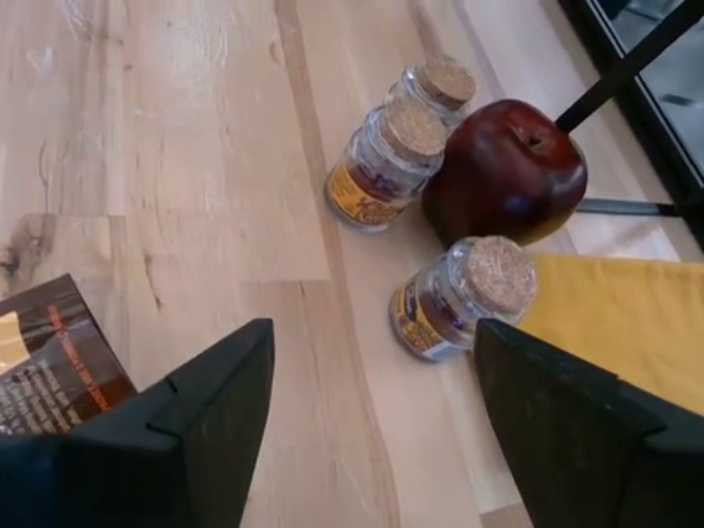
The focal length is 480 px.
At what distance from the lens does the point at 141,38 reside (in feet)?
0.784

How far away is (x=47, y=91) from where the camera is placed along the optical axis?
0.204 meters

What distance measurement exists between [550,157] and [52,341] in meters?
0.202

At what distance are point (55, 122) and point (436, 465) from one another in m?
0.219

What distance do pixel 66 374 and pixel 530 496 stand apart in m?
0.126

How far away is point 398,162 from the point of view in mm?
201

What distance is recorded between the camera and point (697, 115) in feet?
8.062

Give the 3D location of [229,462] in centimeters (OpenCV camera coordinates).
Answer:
(-1.9, 3.1, 7.4)

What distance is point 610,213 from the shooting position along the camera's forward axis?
34.2 cm

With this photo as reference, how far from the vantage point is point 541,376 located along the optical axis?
8.0 centimetres

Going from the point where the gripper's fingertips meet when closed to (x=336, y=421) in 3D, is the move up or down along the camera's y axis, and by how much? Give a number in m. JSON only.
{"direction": "down", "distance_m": 0.045}

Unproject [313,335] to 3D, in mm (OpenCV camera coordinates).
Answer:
(-17, 30, 204)

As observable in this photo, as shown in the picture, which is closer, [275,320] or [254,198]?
[275,320]

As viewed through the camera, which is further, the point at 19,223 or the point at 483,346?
the point at 19,223

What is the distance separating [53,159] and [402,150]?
145 mm

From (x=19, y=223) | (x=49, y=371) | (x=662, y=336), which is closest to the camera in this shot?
(x=49, y=371)

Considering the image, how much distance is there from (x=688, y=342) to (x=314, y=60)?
0.287 metres

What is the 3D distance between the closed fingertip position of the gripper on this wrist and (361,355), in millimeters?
103

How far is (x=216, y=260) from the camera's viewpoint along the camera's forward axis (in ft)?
0.660

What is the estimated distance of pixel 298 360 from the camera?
19.7 cm

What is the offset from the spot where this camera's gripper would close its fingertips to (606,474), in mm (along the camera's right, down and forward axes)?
(28, 10, -45)

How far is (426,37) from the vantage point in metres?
0.348

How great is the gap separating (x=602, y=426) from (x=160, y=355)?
152mm

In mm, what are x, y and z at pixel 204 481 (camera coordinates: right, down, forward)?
(-20, 30, 64)

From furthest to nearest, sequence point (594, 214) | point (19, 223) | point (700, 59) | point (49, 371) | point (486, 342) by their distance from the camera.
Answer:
point (700, 59), point (594, 214), point (19, 223), point (49, 371), point (486, 342)

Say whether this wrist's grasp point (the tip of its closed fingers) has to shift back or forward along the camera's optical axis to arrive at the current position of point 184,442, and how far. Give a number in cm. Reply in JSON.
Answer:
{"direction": "back", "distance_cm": 5.2}

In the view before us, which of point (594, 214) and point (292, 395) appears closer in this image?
point (292, 395)
